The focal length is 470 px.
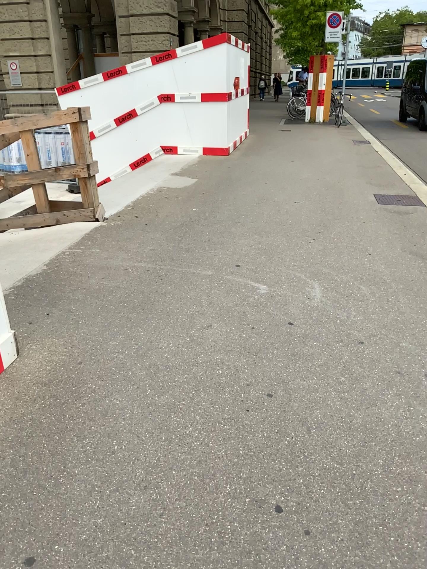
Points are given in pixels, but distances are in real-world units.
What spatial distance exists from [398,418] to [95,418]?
4.40 ft

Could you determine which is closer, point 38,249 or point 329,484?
point 329,484

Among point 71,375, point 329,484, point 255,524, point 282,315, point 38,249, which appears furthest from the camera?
point 38,249

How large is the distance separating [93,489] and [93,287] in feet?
6.00

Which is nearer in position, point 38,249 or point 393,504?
point 393,504

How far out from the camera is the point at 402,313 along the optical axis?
3.02m

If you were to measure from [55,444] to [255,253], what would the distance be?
2452 millimetres

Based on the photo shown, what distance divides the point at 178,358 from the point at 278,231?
7.66ft

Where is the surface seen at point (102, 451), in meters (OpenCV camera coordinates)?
(-0.45, 0.68, 1.90)

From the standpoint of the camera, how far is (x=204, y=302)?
3.13 m

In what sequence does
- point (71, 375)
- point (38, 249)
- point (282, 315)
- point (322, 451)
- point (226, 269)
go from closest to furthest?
point (322, 451) → point (71, 375) → point (282, 315) → point (226, 269) → point (38, 249)

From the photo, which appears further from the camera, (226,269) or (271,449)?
(226,269)

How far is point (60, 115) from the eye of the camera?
15.0 ft

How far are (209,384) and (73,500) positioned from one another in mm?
840

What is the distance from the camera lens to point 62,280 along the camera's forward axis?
3453 millimetres

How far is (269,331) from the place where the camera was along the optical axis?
279 cm

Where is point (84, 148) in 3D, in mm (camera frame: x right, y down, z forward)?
(-1294, -1335, 4707)

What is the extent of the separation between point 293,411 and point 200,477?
567mm

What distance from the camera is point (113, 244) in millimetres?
4180

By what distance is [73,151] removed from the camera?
466 cm

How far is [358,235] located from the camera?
4.42 m

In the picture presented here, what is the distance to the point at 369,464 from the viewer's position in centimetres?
184

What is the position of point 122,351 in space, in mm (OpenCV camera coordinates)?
(-505, 375, 2590)
